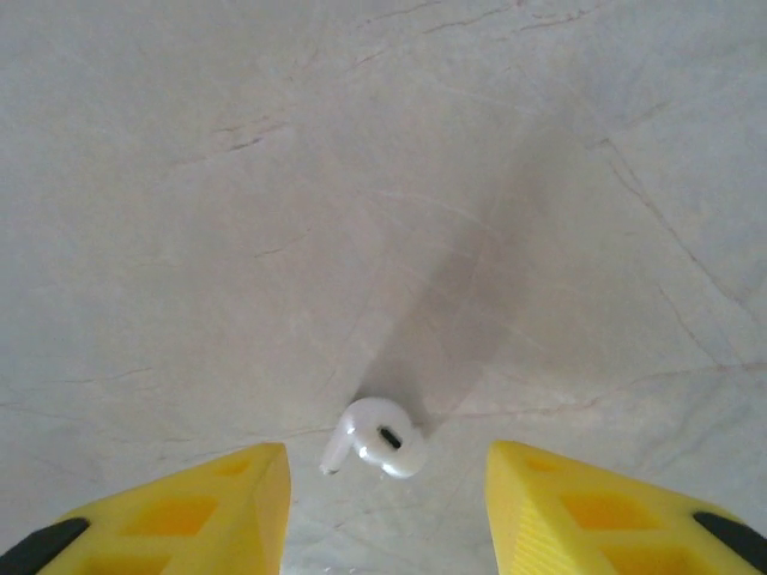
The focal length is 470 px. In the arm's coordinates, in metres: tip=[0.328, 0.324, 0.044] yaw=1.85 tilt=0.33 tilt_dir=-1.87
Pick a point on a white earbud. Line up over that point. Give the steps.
White earbud: pixel (374, 425)
Where the gripper would land: (418, 391)
Offset right in the image ~ -0.010 m
Offset up in the image ~ -0.007 m
Image right, in the arm's axes = (cos(yaw), sin(yaw)) = (cos(1.85), sin(1.85)) = (-0.276, 0.961)
Image up, in the arm's axes = (-sin(yaw), cos(yaw)) = (-0.961, -0.276)
Move = offset right * image right + offset up * image up = -0.010 * (-0.276, 0.961) + (-0.007) * (-0.961, -0.276) = (0.009, -0.008) m
New position = tip + move = (0.328, 0.324) + (0.009, -0.008) = (0.337, 0.316) m
Distance to move = sqrt(0.009**2 + (-0.008)**2) = 0.012 m
Lined up before the move (within 0.02 m)? 0.012 < 0.02, so yes
